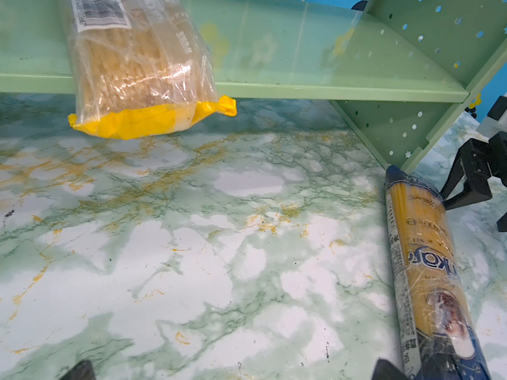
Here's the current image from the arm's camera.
**In the camera's image, would moving the barcode label at column 98, row 6 straight to the right head it toward the white printed label at column 412, row 360?
A) yes
B) no**
A)

**For the shortest reach from an image edge to the yellow bag at column 138, row 52, should the arm enter from the left or right edge?
A) right
B) left**
B)

**Shifting my gaze from the barcode label at column 98, row 6 to the white printed label at column 412, row 360 in this shot, do my eyes move right or left?
A) left
B) right**
B)

**After a quarter turn clockwise of the image, which of the white printed label at column 412, row 360 or the barcode label at column 98, row 6 lies closer to the right edge?
A) the white printed label
B) the barcode label**
B)

**If the centre marker had to be moved to sit on the yellow bag at column 138, row 52, should the marker go right or left?
A) left
B) right**
A)

